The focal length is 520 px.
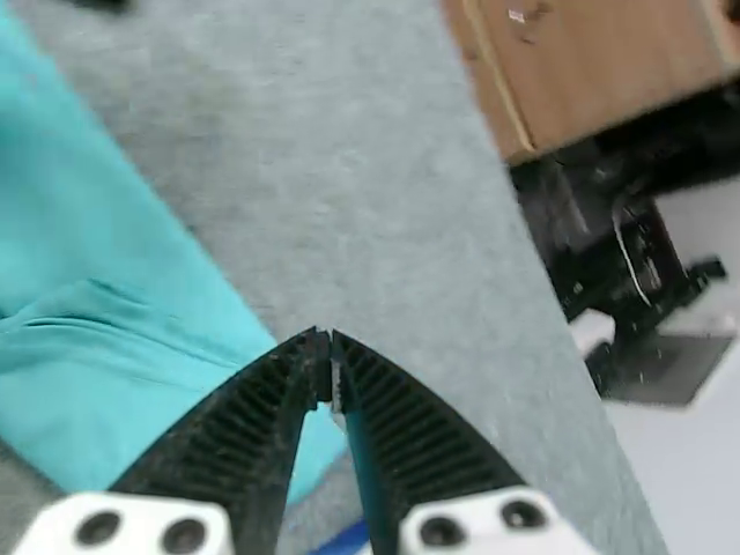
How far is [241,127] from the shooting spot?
32.0 centimetres

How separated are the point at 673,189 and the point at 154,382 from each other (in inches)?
63.72

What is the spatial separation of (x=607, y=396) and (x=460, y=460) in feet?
4.036

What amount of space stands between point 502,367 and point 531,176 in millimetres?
1240

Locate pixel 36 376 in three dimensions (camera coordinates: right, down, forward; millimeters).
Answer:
(-155, 50, 250)

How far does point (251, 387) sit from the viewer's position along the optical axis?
0.354 ft

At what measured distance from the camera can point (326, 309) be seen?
1.058 ft

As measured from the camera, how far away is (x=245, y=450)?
0.297ft

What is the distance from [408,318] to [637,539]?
0.883 ft

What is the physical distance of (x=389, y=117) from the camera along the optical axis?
0.364 m

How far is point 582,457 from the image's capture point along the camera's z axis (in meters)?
0.401

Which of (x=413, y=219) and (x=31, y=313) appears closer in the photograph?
(x=31, y=313)

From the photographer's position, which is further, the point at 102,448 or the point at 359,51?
the point at 359,51

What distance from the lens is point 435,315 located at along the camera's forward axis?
1.178ft

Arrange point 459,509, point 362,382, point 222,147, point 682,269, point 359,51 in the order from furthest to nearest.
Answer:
point 682,269 > point 359,51 > point 222,147 > point 362,382 > point 459,509

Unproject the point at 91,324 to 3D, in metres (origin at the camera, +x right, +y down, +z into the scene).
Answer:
(-0.134, 0.027, 0.261)

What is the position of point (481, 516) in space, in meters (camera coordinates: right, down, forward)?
(0.017, 0.035, 0.076)

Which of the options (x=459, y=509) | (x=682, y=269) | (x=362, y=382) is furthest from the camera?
(x=682, y=269)

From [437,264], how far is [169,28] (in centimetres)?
22.3

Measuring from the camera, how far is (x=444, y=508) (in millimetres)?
77

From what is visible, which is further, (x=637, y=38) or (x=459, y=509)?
(x=637, y=38)

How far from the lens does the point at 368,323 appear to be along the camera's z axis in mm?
335

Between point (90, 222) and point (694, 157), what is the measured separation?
1579mm
